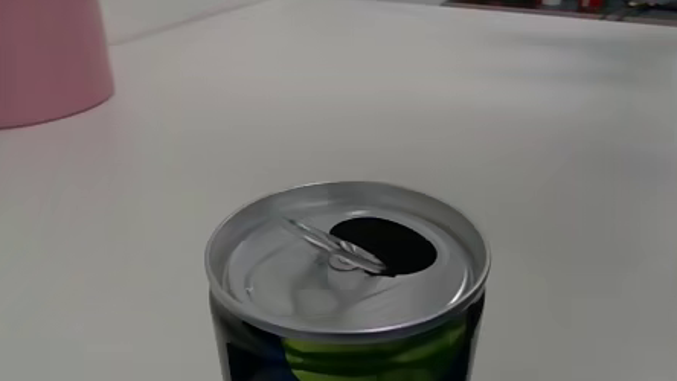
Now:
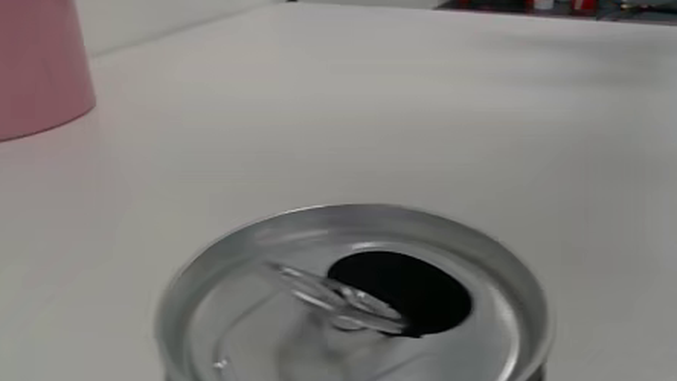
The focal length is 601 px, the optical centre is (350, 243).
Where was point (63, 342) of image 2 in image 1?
[92, 306]
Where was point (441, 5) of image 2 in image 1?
[449, 0]
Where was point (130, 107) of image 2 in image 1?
[147, 95]
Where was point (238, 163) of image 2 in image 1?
[250, 150]
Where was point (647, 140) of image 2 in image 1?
[635, 137]
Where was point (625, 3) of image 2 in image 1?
[633, 1]
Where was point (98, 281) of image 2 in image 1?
[122, 254]
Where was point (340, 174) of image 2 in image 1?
[345, 162]
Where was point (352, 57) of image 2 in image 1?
[360, 50]
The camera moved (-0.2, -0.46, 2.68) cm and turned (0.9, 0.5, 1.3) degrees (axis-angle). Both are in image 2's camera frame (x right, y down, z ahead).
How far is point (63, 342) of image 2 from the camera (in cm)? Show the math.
In image 1: (92, 306)
Lens distortion: small
With the camera's turn undone = (92, 306) rotated by (-0.9, -0.5, -1.3) degrees = (87, 322)
Shift in x = 87 − 63 = 24 px
Pixels from centre = 87 − 350 = -263 px
Depth = (focal length × move right − pixels from centre × move ahead) ÷ shift = (601 × (-0.2) − (-263) × 2.68) ÷ 24 = (-120.2 − (-704.84)) ÷ 24 = 584.64 ÷ 24 = 24.4 cm
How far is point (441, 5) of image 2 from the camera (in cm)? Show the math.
In image 1: (449, 0)
Lens distortion: small
With the camera's turn undone = (449, 0) rotated by (-0.9, -0.5, -1.3) degrees = (438, 9)
Shift in y = 9 − 5 = 4 px, too small to triangulate
Depth by eye ≈ 150.9 cm
